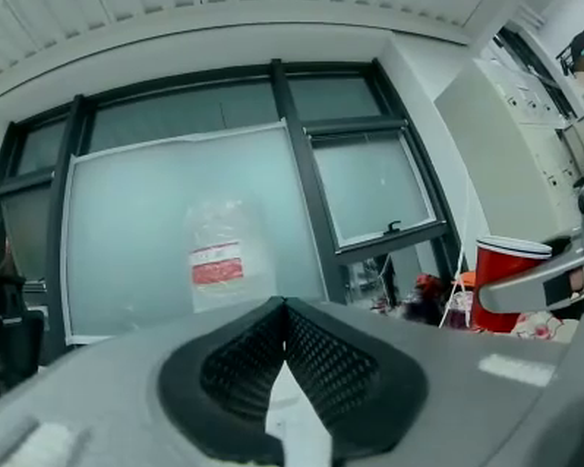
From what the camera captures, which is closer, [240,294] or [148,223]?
[240,294]

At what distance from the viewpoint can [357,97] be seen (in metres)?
1.609

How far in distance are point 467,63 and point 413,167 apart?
2.539ft

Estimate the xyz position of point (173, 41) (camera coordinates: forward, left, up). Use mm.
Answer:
(1002, 797, 1259)

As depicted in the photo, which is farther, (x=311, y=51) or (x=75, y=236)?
(x=311, y=51)

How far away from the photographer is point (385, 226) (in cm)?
135.7

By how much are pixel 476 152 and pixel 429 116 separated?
0.430 m

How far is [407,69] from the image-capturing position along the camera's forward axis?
1266 millimetres

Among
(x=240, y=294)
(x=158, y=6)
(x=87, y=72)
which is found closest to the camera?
(x=240, y=294)

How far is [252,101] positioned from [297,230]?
1.063 metres

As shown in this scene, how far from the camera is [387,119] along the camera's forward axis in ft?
4.599

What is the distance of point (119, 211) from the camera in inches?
44.77

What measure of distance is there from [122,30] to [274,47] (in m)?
1.152

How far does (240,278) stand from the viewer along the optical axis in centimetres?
58.1

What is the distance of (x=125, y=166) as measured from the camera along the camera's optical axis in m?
1.177

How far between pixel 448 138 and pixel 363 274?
42.32 inches

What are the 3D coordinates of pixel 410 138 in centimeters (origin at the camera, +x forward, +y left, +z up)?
(142.2, -88.9, 66.9)

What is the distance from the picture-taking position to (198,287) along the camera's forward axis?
1.926ft

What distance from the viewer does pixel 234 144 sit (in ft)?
4.309

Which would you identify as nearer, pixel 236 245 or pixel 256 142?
pixel 236 245

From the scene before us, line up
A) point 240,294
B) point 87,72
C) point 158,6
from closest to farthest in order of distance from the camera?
point 240,294
point 158,6
point 87,72

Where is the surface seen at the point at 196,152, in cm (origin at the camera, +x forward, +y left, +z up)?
(126.6, 61.2, 50.4)

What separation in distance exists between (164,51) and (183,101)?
0.407 meters
